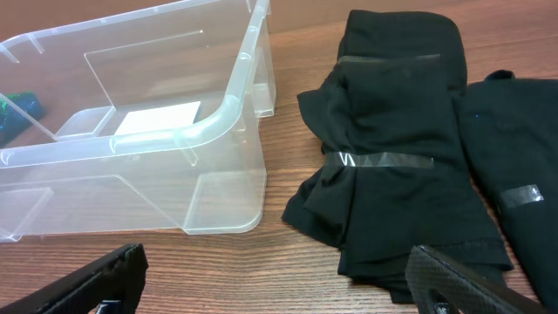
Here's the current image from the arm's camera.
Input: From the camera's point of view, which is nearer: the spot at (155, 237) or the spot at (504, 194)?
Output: the spot at (504, 194)
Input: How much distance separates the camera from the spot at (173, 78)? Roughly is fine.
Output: 43 centimetres
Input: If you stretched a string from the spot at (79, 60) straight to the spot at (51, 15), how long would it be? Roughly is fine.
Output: 29 centimetres
